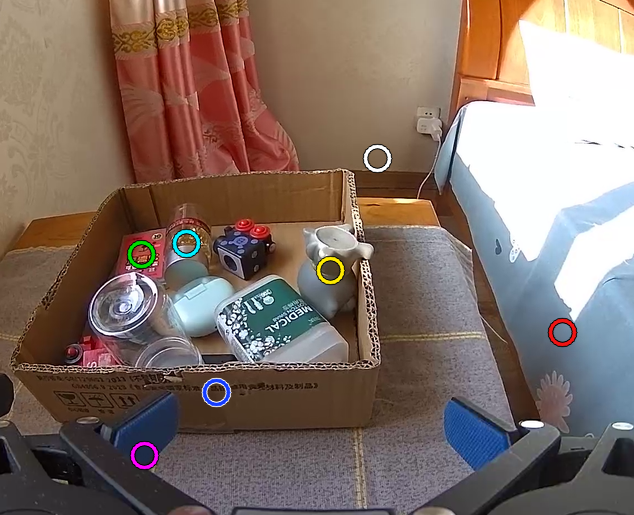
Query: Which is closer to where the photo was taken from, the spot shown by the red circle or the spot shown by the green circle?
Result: The spot shown by the green circle.
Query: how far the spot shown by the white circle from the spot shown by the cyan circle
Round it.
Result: Roughly 131cm.
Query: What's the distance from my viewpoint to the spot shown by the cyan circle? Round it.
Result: Roughly 36cm.
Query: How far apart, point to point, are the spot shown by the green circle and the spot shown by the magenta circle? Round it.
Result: Roughly 33cm.
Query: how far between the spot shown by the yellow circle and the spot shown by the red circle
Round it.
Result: Roughly 60cm.
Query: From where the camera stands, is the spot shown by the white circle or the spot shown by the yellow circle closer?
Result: The spot shown by the yellow circle.
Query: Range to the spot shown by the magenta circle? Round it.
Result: Roughly 10cm.
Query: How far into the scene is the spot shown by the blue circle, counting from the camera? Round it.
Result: Roughly 24cm.
